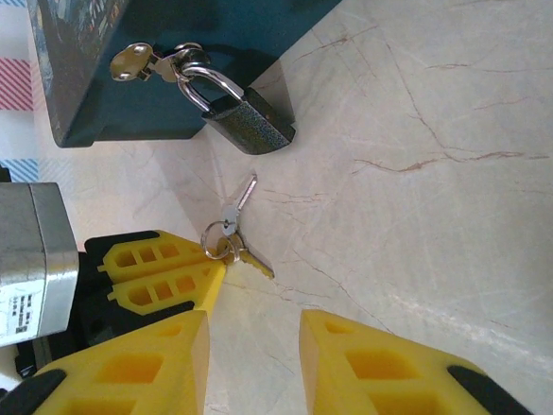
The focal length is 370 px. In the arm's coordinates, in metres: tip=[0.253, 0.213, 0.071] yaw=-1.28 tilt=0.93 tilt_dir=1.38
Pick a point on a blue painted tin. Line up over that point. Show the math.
Blue painted tin: pixel (261, 8)
Where the gripper would land: (386, 277)
Gap right in the picture: about -0.029 m
Gap up in the picture: about 0.093 m
Picture right, in the arm's axes = (cos(yaw), sin(yaw)) = (cos(-1.28), sin(-1.28)) = (0.287, -0.958)
Picture up, in the arm's axes = (-sin(yaw), cos(yaw)) = (0.958, 0.287)
Move = gap right * picture right + gap up * picture up = -0.029 * (0.287, -0.958) + 0.093 * (0.958, 0.287) = (0.081, 0.054) m
Target = tip + move = (0.253, 0.213) + (0.081, 0.054) = (0.334, 0.267) m
Distance to move = sqrt(0.081^2 + 0.054^2) = 0.097 m
Lined up already (within 0.02 m)? 0.097 >= 0.02, so no
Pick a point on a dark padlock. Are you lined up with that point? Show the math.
Dark padlock: pixel (250, 124)
Where the gripper would land: (386, 277)
Gap right in the picture: about -0.048 m
Gap up in the picture: about 0.056 m
Picture right, in the arm's axes = (cos(yaw), sin(yaw)) = (cos(-1.28), sin(-1.28)) = (0.287, -0.958)
Picture up, in the arm's axes = (-sin(yaw), cos(yaw)) = (0.958, 0.287)
Move = gap right * picture right + gap up * picture up = -0.048 * (0.287, -0.958) + 0.056 * (0.958, 0.287) = (0.040, 0.062) m
Target = tip + move = (0.253, 0.213) + (0.040, 0.062) = (0.293, 0.275) m
Distance to move = sqrt(0.040^2 + 0.062^2) = 0.074 m
Lined up (within 0.02 m)? 0.074 >= 0.02, so no
